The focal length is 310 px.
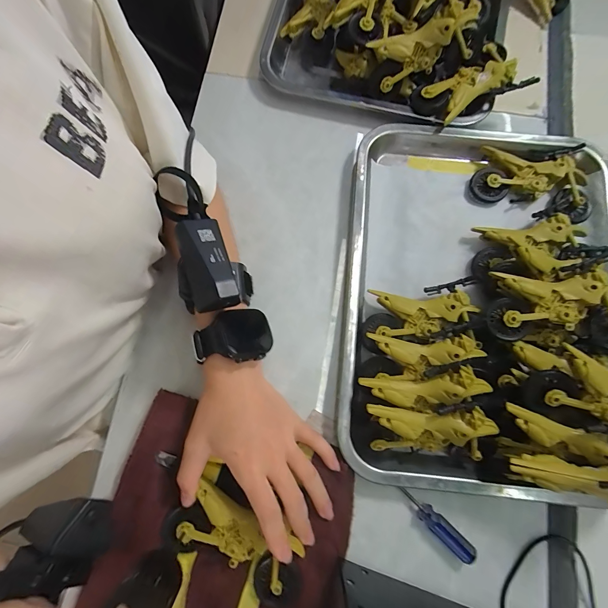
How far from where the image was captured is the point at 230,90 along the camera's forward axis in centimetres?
36.1

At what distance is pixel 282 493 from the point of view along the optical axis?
0.246 m

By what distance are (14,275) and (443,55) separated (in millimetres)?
424

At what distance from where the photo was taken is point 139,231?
0.688 feet

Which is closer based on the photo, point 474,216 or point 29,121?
point 29,121

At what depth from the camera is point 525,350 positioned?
0.900ft

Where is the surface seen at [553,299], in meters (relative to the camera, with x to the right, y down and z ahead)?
(0.211, -0.004, 0.264)

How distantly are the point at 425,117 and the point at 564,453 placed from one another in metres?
0.339

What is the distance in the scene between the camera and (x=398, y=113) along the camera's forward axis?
1.103 feet

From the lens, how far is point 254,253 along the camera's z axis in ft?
1.072

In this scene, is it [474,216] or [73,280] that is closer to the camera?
[73,280]

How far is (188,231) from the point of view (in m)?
0.232

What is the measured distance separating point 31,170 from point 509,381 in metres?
0.362

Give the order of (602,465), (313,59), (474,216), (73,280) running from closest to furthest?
(73,280) → (602,465) → (474,216) → (313,59)

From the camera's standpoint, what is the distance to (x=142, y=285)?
24.5cm

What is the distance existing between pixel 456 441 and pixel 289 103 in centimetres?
37.7

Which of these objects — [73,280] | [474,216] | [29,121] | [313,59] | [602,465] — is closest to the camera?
[29,121]

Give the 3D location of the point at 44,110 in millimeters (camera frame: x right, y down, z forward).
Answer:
(-122, -91, 147)

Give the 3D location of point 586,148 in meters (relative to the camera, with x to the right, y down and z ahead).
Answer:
(0.292, -0.160, 0.322)

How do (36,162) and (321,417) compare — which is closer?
(36,162)

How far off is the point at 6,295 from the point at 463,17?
0.435m

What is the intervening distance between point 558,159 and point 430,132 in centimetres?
13.4

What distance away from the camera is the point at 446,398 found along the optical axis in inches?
10.05
